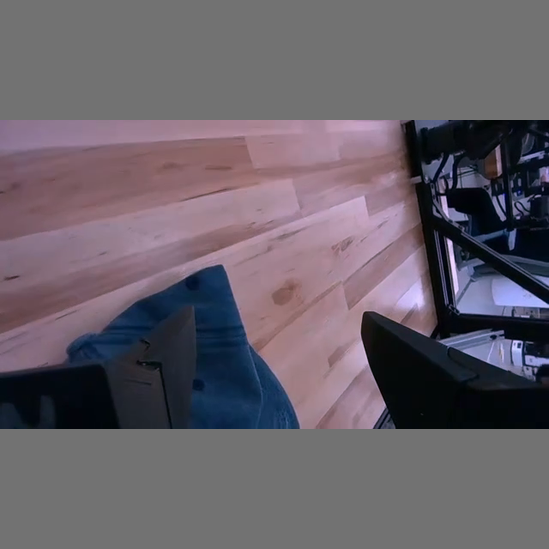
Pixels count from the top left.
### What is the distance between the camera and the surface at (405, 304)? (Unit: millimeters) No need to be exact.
500

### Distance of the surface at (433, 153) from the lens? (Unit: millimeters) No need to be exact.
501

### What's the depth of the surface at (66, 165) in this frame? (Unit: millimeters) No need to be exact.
164

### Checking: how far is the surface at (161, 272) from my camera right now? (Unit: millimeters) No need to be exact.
201

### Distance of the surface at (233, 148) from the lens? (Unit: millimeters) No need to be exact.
248

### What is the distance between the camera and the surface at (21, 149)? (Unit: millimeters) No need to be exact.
150

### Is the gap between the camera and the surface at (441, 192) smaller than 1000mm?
yes

